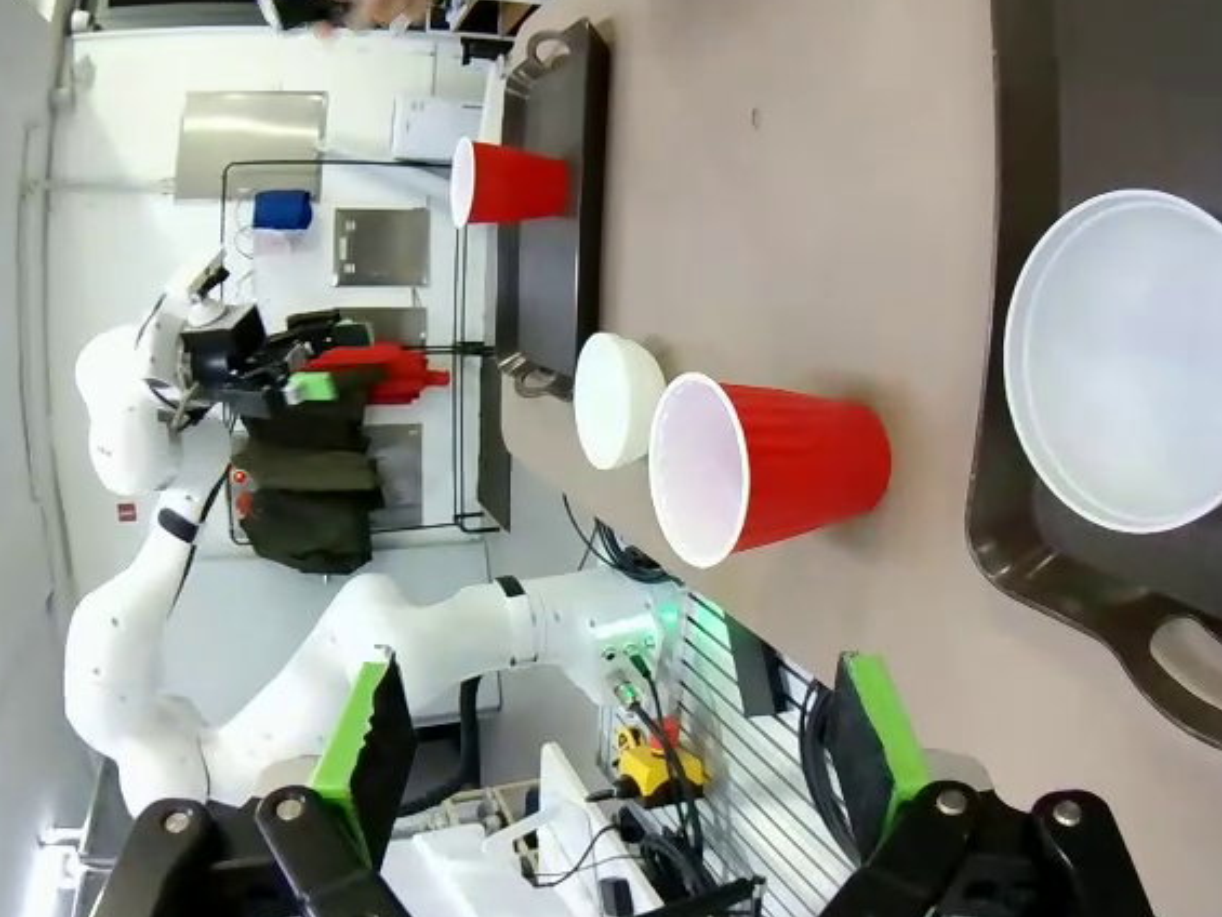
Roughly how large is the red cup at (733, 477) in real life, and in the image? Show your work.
Real span ≈ 12.8 cm
Edges: (650, 462), (878, 503)
Apparent span = √((878 − 650)² + (503 − 462)²) = 232 px
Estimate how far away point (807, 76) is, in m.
0.443
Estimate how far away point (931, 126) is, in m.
0.356
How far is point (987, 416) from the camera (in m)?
0.311
